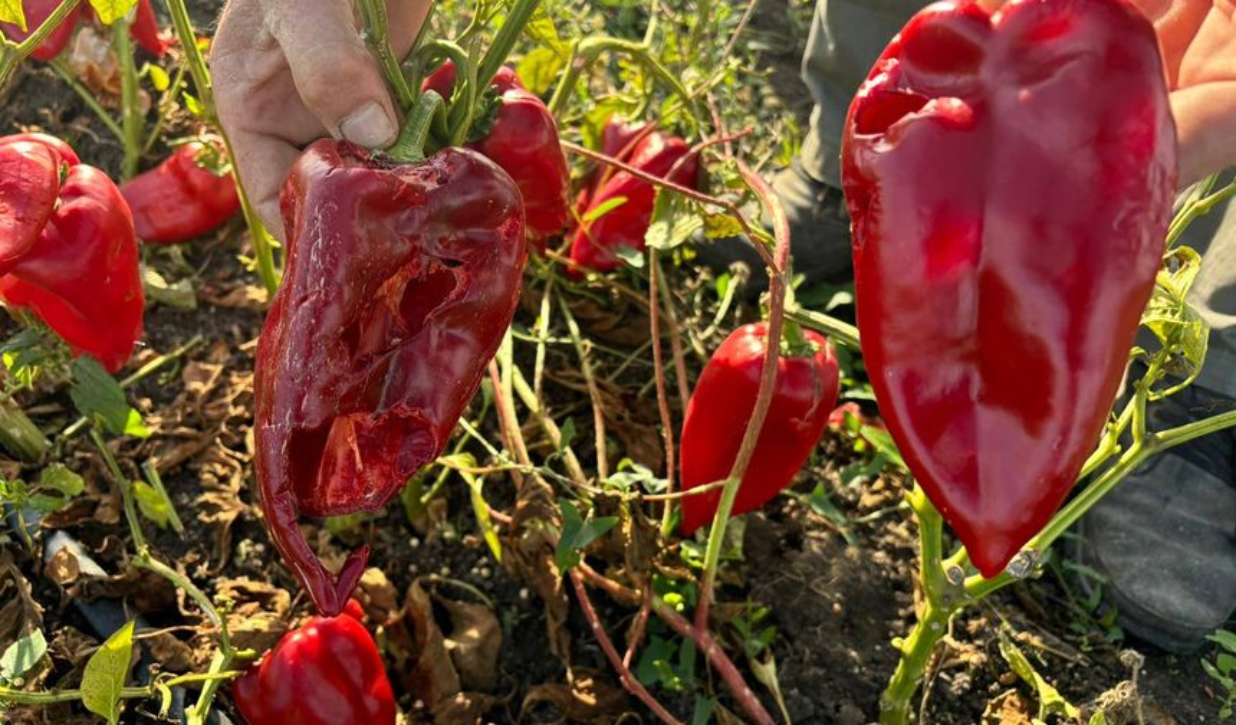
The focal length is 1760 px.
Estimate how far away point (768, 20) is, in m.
1.18
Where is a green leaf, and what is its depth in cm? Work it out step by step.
Pixel: (104, 399)
Opposite edges: (74, 361), (137, 436)
Size in the image = sqrt((137 - 74)**2 + (436 - 361)**2) = 98 px
Actual size ~ 4.3 cm
Distance = focal length * actual size / size in the image = 1760 * 4.3 / 98 = 77.2 cm
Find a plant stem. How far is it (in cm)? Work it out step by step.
Pixel: (128, 98)
Opposite edges: (122, 17), (134, 176)
Size in the image = sqrt((134 - 122)**2 + (176 - 17)**2) = 159 px
Actual size ~ 8.5 cm
Distance = focal length * actual size / size in the image = 1760 * 8.5 / 159 = 94.1 cm
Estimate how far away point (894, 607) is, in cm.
80.6
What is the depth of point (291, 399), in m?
0.61
